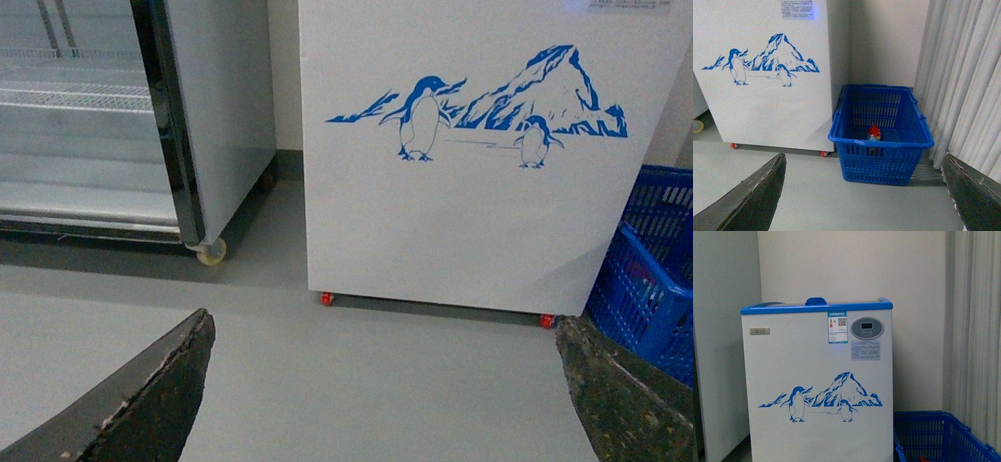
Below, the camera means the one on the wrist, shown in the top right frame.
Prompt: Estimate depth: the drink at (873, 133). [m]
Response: Around 0.955 m.

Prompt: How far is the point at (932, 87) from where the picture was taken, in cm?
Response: Around 84.8 cm.

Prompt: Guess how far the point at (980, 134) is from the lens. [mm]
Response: Around 539 mm.

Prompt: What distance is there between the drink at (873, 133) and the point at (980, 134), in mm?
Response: Around 485 mm.

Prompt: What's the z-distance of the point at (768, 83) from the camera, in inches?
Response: Around 27.9 in.

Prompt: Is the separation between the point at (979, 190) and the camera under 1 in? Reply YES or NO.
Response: NO.

